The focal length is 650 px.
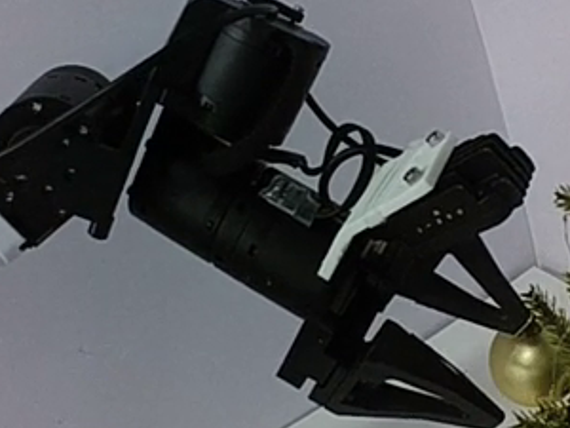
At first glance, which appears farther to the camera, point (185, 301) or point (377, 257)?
point (185, 301)

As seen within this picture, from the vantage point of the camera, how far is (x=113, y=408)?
68.9 centimetres

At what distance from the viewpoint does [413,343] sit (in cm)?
27.3

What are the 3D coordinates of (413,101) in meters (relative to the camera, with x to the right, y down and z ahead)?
(0.146, -0.128, 0.728)

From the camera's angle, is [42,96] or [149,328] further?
[149,328]

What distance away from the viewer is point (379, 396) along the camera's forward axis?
0.957 feet

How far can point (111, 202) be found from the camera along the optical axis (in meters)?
0.292

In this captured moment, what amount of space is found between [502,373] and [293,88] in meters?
0.213

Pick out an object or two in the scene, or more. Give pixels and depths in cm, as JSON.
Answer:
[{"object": "matte gold ball", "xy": [531, 364], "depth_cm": 34.4}]

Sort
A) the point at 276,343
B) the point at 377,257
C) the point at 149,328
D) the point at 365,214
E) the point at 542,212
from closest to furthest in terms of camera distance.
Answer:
the point at 365,214 < the point at 377,257 < the point at 149,328 < the point at 276,343 < the point at 542,212

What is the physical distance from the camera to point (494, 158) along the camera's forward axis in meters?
0.227

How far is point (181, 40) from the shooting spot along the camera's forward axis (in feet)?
0.916

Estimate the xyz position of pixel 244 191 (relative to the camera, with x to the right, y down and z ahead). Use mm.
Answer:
(-19, -10, 301)

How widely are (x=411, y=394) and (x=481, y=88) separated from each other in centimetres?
55.6

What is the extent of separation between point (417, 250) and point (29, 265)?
0.470 metres

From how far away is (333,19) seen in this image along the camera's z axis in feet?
2.187

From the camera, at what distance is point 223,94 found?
0.924ft

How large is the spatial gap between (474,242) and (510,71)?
0.507 m
